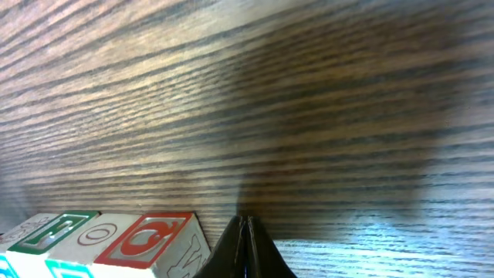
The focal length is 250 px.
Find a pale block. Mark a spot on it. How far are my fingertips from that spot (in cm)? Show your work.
Where the fingertips would meet: pixel (244, 230), depth ≈ 9.5 cm
Pale block: pixel (160, 249), depth ≈ 8.8 cm
Ahead = object depth − fingertip depth = 8.8 − 9.5 = -0.7 cm
Right of the fingertips ≈ -3.0 cm
Down from the fingertips ≈ 0.4 cm
Total distance = √(ahead² + right² + down²) = √((-0.7)² + (-3.0)² + 0.4²) = 3.1 cm
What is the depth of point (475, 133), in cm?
6.1
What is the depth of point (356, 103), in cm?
6.8
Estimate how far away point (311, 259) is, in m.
0.093
